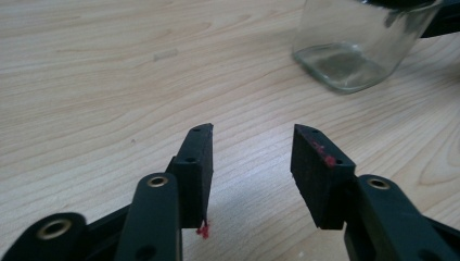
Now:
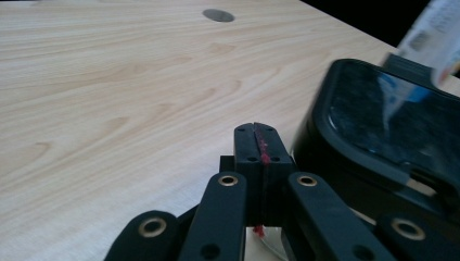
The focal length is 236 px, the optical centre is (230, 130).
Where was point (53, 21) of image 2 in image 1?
out of view
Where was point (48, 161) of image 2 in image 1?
[212, 30]
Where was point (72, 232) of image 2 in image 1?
[236, 57]
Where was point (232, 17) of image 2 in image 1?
out of view
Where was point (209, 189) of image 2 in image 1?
on the gripper
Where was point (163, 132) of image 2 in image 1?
[275, 23]
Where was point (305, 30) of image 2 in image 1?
out of view
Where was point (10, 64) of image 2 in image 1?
out of view
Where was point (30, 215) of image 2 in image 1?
[213, 49]
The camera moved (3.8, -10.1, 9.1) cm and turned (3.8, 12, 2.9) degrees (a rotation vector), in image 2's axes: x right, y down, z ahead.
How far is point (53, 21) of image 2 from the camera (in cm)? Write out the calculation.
Same point in image 1: out of view, so can't triangulate
Estimated depth ≈ 25.5 cm
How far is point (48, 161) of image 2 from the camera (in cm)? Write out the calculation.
Same point in image 1: (212, 30)
Lens distortion: small
With the camera's turn undone = (212, 30) rotated by (-3.8, -12, -2.9) degrees = (157, 47)
Parallax in y = 47 - 161 = -114 px
Pixels from centre = 47 - 130 = -83 px
Depth = (focal length * move down - pixels from centre * move ahead) / parallax = (236 * (-10.1) - (-83) * 9.1) / (-114) = (-2383.6 - (-755.3)) / (-114) = -1628.3 / (-114) = 14.3 cm
